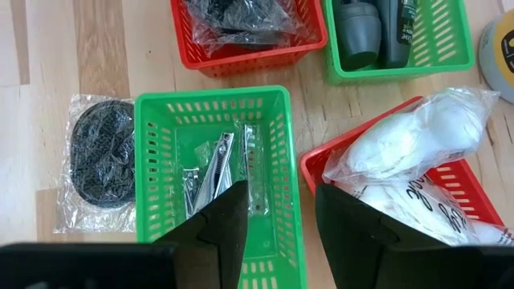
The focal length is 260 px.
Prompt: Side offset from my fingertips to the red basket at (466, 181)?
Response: 5.7 in right.

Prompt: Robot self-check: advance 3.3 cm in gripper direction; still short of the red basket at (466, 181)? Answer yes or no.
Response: Yes.

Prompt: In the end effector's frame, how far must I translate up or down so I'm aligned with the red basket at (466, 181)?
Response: 1.5 in down.

